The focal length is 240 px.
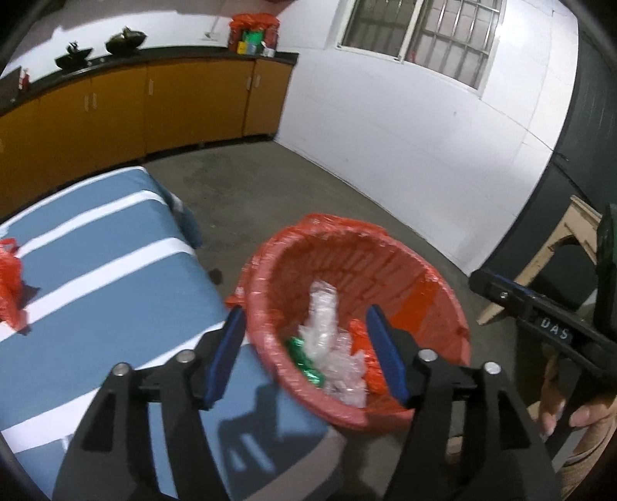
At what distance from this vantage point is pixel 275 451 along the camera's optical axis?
12.2cm

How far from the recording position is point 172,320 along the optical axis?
7.00 inches

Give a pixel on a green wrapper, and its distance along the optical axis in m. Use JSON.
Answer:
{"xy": [301, 356], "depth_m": 0.317}

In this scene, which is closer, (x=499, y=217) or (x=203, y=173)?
(x=499, y=217)

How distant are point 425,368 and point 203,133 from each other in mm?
1858

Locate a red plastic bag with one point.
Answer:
(10, 281)

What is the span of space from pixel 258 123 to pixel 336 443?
2.060m

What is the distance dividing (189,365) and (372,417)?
0.158 m

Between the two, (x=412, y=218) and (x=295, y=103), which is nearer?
(x=412, y=218)

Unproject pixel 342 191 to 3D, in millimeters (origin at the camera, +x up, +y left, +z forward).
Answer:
(409, -234, 1550)

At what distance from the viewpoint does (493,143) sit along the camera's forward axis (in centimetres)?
85.7

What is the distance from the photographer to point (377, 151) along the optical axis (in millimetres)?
1387

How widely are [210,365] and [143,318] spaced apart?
0.500ft

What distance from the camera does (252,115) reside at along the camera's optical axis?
1.641 meters

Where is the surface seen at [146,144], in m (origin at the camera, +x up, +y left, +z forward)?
(0.720, 1.080, 1.196)

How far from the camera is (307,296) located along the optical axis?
1.254 feet

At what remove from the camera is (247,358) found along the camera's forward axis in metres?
0.175

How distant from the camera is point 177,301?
0.193m

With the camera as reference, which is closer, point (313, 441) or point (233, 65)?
point (313, 441)
